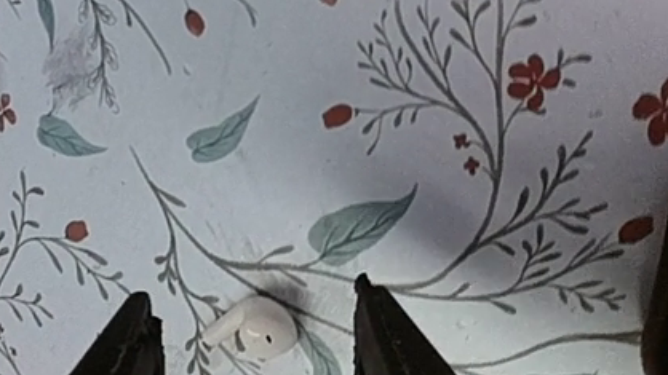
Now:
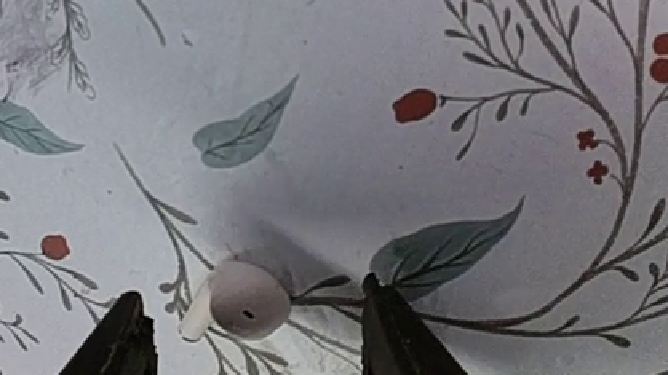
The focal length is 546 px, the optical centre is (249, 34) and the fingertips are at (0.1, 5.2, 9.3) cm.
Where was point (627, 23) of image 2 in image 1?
[487, 56]
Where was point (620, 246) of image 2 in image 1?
[496, 225]
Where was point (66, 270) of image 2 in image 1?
[83, 250]
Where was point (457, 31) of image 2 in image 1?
[366, 63]
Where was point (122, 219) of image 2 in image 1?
[131, 205]
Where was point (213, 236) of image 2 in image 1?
[197, 215]
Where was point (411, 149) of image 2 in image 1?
[335, 147]
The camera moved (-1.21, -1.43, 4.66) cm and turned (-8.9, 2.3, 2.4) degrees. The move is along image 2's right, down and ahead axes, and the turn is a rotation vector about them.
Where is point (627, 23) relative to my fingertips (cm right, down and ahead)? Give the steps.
In image 1: (487, 56)
Lens distortion: too large to triangulate
Depth ≈ 7.7 cm
Right of the camera ≈ 6.4 cm
Down from the camera ≈ -0.2 cm
Offset = (right, down, depth) - fingertips = (6.4, -0.2, 7.7) - (0.1, 5.2, 9.3) = (6.3, -5.4, -1.6) cm
Between the fingers? no
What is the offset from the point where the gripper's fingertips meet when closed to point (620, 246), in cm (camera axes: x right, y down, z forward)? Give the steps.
In image 1: (496, 225)
Lens distortion: too large to triangulate
Depth ≈ 8.0 cm
Right of the camera ≈ 6.9 cm
Down from the camera ≈ 3.9 cm
Offset = (right, down, depth) - fingertips = (6.9, 3.9, 8.0) - (0.1, 5.2, 9.3) = (6.8, -1.3, -1.3) cm
Between the fingers? no
